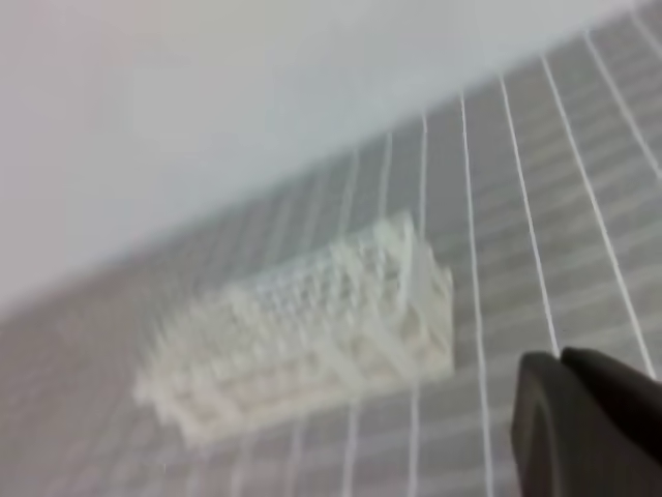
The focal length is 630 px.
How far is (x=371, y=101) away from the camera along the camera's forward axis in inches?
30.46

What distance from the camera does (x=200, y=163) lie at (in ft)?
2.84

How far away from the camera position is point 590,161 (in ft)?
1.66

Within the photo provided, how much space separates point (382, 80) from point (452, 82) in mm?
82

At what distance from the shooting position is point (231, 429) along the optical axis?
0.50 m

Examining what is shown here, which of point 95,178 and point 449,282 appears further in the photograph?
point 95,178

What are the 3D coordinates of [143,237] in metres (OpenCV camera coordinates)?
(-0.271, -0.044, 0.967)

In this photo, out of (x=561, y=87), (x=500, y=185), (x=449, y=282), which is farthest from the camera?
(x=561, y=87)

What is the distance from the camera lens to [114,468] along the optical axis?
578mm

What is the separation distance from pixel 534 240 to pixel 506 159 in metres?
0.13

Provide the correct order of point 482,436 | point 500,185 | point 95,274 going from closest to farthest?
1. point 482,436
2. point 500,185
3. point 95,274

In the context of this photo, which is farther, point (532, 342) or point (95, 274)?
point (95, 274)

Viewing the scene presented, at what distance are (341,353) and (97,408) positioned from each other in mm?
377

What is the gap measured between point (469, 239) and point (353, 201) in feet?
0.66

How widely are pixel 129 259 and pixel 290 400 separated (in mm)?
596

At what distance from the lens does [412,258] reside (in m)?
0.44

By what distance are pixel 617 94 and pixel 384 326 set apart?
32.4 cm

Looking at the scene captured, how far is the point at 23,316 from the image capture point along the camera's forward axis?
3.586ft

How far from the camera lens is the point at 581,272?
42.3 centimetres

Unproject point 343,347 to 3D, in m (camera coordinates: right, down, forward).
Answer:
(0.016, 0.054, 0.418)

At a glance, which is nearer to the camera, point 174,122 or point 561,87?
point 561,87

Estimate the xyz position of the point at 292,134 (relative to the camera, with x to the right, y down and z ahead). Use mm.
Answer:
(-36, -173, 820)

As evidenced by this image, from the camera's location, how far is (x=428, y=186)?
623 mm
